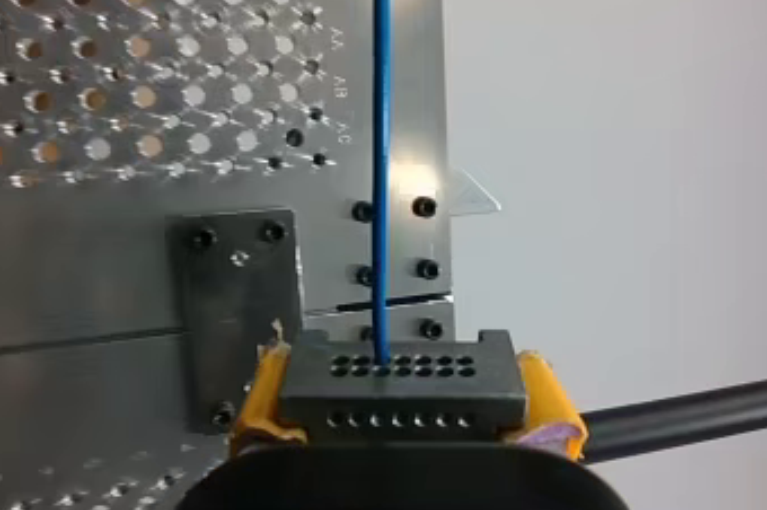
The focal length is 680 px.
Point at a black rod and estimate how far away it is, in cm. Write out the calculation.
Location: (725, 409)
Opposite edges: (722, 389), (730, 434)
Size in pixels = √((730 - 722)² + (434 - 389)²) = 46 px
Real size ≈ 2.7 cm
Distance = focal length · real size / size in pixels = 680 · 2.7 / 46 = 39.9 cm
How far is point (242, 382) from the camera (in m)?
0.308
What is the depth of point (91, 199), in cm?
28.2
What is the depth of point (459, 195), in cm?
34.2
